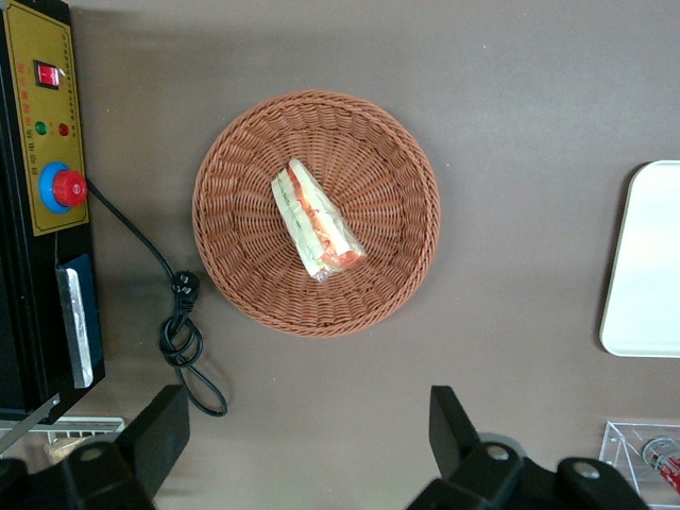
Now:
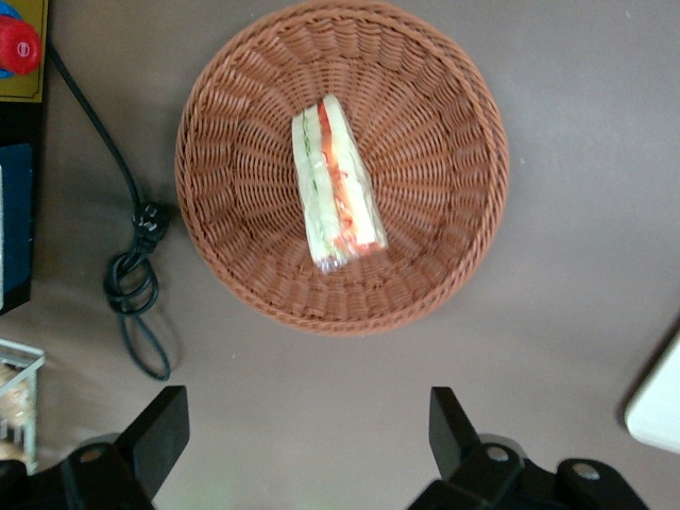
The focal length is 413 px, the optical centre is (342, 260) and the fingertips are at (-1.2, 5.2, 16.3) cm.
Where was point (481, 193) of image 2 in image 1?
[421, 197]
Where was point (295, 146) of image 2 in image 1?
[278, 200]
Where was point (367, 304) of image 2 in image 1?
[364, 303]
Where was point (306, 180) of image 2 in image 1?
[291, 222]
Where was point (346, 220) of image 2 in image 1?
[326, 241]
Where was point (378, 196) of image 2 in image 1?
[349, 220]
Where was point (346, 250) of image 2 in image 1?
[331, 261]
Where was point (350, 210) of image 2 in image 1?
[326, 234]
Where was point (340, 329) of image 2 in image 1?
[349, 328]
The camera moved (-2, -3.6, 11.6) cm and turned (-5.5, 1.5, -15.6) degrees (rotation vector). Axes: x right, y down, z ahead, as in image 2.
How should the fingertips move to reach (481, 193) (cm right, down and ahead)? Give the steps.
Same point in image 1: (421, 197)
Lens distortion: small
Corrected for the turn = (421, 197) rotated by (5.5, -1.5, 15.6) degrees = (431, 179)
Disparity in x = 431 - 481 = -50 px
Pixels from centre = 431 - 342 = 89 px
Depth = (focal length * move right - pixels from centre * move ahead) / disparity = (413 * (-2) - 89 * 11.6) / (-50) = (-826 - 1032.4) / (-50) = -1858.4 / (-50) = 37.2 cm
Right of the camera = (x - centre x) * depth / focal length = (481 - 342) * 37.2 / 413 = 12.5 cm
Down from the camera = (y - centre y) * depth / focal length = (193 - 260) * 37.2 / 413 = -6.0 cm
From the fingertips = (right, down, depth) - fingertips = (12.5, -6.0, 37.2) - (-1.2, 5.2, 16.3) = (13.7, -11.2, 20.9) cm
If I closed now, would that point be between the fingertips? no
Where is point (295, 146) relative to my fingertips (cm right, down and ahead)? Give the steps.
Same point in image 1: (278, 200)
Lens distortion: small
Corrected for the turn = (278, 200) rotated by (5.5, -1.5, 15.6) degrees = (290, 142)
Disparity in x = 290 - 295 = -5 px, too small to triangulate
Depth ~ 35.8 cm
Right of the camera = (x - centre x) * depth / focal length = (295 - 342) * 35.8 / 413 = -4.1 cm
Down from the camera = (y - centre y) * depth / focal length = (146 - 260) * 35.8 / 413 = -9.9 cm
From the fingertips = (right, down, depth) - fingertips = (-4.1, -9.9, 35.8) - (-1.2, 5.2, 16.3) = (-2.9, -15.1, 19.5) cm
If I closed now, would that point be between the fingertips? no
